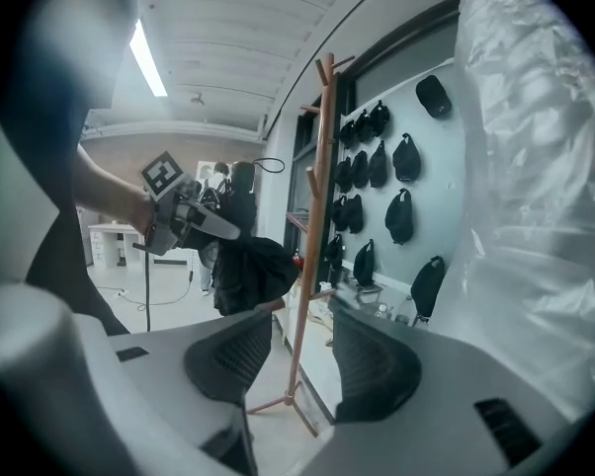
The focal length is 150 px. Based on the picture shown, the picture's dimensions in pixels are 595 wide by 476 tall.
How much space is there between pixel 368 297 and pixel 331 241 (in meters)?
0.549

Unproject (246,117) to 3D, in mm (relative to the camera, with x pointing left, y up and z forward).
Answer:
(982, 2292, 2310)

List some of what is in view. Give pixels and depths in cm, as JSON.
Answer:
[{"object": "umbrella", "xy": [245, 271], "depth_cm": 23.4}, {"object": "stand", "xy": [316, 230], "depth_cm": 42.4}]

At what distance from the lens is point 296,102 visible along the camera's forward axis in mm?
1614

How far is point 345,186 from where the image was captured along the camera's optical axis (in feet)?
3.488

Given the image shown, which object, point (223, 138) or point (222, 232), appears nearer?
point (222, 232)

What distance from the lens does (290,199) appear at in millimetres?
2016

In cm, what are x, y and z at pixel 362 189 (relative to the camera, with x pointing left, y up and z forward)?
(-44.5, 33.8, 95.1)

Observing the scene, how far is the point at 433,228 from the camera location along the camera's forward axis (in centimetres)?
53.2

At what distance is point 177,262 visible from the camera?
2454mm

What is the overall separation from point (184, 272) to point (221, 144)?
249.2cm

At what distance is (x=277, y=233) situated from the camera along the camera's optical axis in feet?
6.748

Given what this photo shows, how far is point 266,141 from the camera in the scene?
2685mm

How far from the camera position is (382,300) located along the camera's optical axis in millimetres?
952

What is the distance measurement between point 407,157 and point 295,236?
1.674 meters

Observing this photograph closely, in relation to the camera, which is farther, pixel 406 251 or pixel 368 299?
pixel 368 299

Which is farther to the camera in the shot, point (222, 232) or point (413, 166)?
point (413, 166)

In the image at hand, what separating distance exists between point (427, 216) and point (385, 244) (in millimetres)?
274
